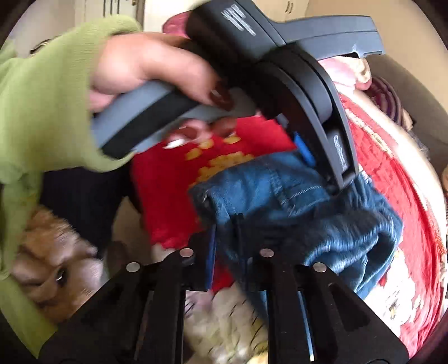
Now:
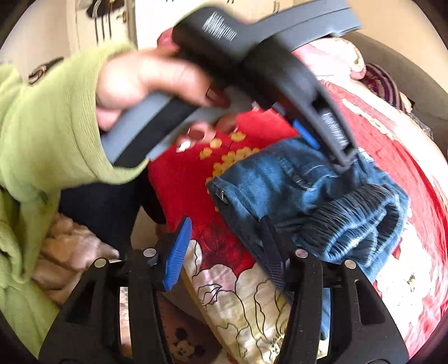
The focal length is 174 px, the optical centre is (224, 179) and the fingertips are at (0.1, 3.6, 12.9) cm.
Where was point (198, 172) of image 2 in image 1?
[182, 173]
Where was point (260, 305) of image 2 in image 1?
[235, 325]
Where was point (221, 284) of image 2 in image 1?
[196, 300]
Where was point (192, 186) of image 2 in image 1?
[174, 188]
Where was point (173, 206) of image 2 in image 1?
[151, 207]
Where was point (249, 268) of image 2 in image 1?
[227, 288]
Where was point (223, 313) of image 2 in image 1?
[197, 328]
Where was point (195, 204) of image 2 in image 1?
[175, 208]
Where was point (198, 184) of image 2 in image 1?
[180, 186]
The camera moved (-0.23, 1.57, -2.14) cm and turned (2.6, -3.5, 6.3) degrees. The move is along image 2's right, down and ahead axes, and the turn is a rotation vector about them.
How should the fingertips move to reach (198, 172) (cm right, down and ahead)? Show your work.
In image 1: (182, 173)
Lens distortion: small
With the camera's turn undone = (182, 173) rotated by (-2.6, 3.5, -6.3) degrees = (193, 185)
Shift in y = 185 - 172 = 13 px
Pixels from centre = 185 - 179 = 6 px
Depth = (focal length × move down - pixels from centre × move ahead) / shift = (174 × 1.57 - 6 × (-2.14)) / 13 = (273.18 - (-12.84)) / 13 = 286.02 / 13 = 22.0 cm
Right of the camera = (x - centre x) × depth / focal length = (198 - 224) × 22.0 / 174 = -3.3 cm
Down from the camera = (y - centre y) × depth / focal length = (172 - 179) × 22.0 / 174 = -0.9 cm
Offset = (right, down, depth) - fingertips = (-3.3, -0.9, 22.0) - (0.1, 3.6, 12.9) = (-3.4, -4.5, 9.1) cm
Would the fingertips close on that exact spot? no
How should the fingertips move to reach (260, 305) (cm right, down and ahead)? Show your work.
In image 1: (235, 325)
Lens distortion: too large to triangulate
Depth ≈ 12.5 cm
Right of the camera ≈ 3.3 cm
Down from the camera ≈ 11.5 cm
Offset = (right, down, depth) - fingertips = (3.3, 11.5, 12.5) - (0.1, 3.6, 12.9) = (3.2, 7.9, -0.4) cm
Would the fingertips close on that exact spot? no
